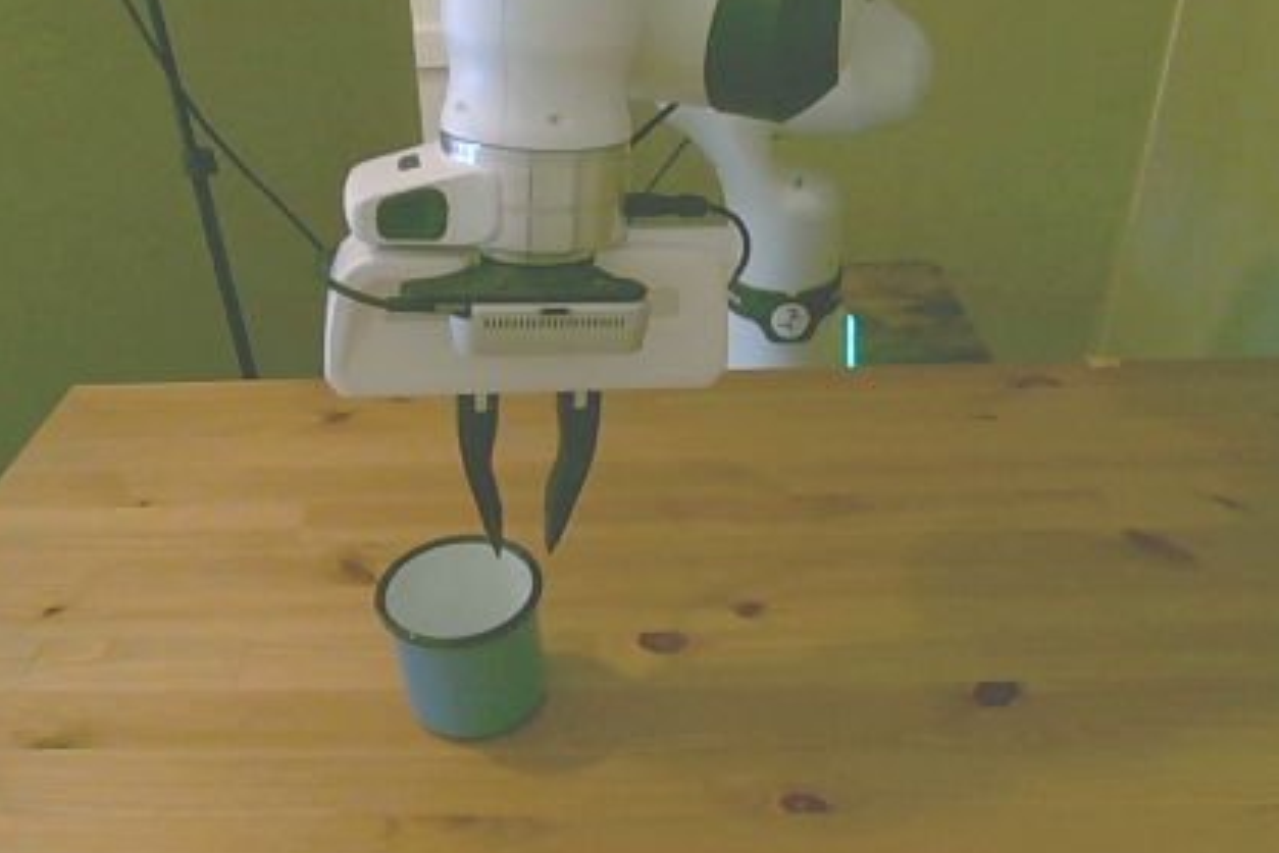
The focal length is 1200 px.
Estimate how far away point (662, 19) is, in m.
0.554
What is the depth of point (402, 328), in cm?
56.6
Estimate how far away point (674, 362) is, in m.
0.602
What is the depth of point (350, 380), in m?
0.573
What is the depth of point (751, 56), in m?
0.548
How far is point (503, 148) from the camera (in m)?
0.516
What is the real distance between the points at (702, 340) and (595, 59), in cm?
15.3
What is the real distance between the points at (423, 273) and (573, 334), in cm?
7.9
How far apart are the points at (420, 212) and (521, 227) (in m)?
0.045
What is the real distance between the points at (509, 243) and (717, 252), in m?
0.109
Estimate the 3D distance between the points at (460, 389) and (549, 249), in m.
0.095
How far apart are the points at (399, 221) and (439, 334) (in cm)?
6.4
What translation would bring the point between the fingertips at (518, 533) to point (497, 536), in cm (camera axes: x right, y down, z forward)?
-1.0, 0.1, -1.5
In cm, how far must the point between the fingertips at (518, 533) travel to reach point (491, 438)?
6.6
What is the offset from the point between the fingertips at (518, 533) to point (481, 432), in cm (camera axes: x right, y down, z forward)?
-1.5, -5.4, -4.4
